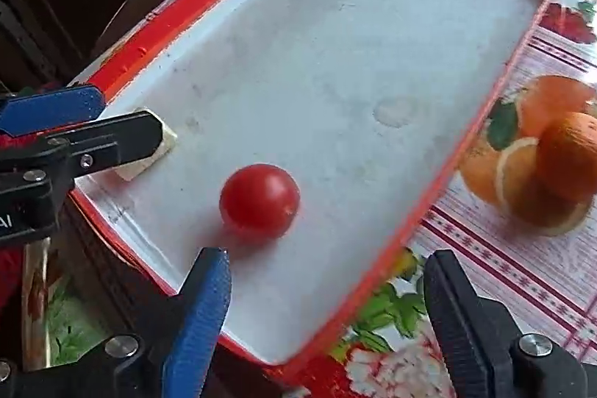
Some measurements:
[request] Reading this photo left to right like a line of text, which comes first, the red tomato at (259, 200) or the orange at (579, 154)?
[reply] the red tomato
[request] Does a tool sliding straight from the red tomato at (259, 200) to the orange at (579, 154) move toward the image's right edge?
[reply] yes
